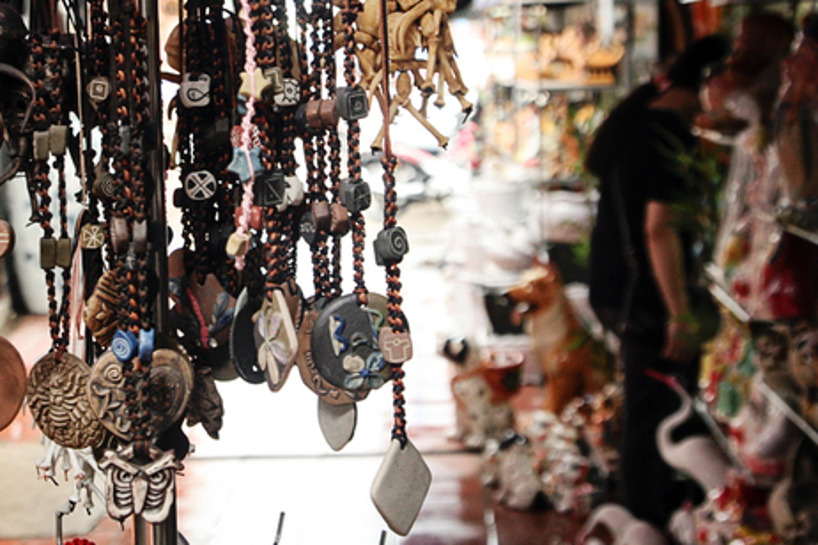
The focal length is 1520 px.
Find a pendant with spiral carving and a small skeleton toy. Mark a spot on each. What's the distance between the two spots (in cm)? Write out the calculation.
Pendant with spiral carving: at (154, 391), depth: about 63.6 cm
Small skeleton toy: at (408, 41), depth: about 63.9 cm
Gap across the image: about 18.2 cm
Depth gap = 63.9 - 63.6 = 0.3 cm
Total distance = sqrt(gap across the image^2 + depth gap^2) = sqrt(18.2^2 + 0.3^2) = 18.2 cm
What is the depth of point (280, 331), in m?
0.632
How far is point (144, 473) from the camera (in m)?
0.622
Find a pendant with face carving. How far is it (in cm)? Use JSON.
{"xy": [351, 342], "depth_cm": 63.9}
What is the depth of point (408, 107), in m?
0.646
